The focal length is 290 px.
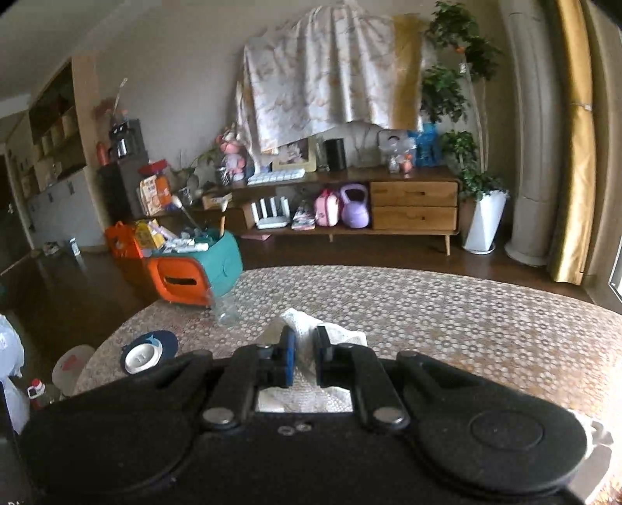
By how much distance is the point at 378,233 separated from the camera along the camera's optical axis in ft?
5.439

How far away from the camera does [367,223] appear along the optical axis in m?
1.696

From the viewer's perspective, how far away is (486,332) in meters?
0.438

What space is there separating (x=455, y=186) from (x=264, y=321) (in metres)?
1.322

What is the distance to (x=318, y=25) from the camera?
1.312 meters

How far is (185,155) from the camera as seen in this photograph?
2150mm

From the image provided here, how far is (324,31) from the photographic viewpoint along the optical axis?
1327mm

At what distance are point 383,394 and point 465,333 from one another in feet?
1.564

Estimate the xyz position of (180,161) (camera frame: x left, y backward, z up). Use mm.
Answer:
(1068, -2192, 891)

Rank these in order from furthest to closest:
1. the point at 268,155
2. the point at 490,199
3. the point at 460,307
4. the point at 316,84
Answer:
the point at 268,155 > the point at 316,84 > the point at 490,199 > the point at 460,307

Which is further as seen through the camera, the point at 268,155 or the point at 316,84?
the point at 268,155

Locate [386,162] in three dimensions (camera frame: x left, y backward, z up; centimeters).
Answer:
(-48.8, -163.3, 63.0)

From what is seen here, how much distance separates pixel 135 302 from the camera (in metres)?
1.724

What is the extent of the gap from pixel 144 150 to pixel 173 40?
1.062 metres

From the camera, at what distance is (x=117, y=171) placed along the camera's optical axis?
214.1cm

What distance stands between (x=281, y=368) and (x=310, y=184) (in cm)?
176.8

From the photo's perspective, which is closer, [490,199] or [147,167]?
[490,199]
